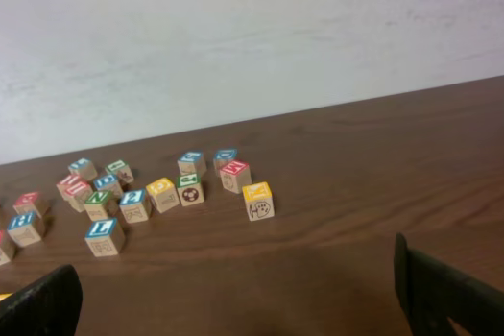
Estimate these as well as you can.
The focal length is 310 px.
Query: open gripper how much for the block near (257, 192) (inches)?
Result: 1.2 in.
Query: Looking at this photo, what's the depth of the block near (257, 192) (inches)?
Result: 14.2 in.
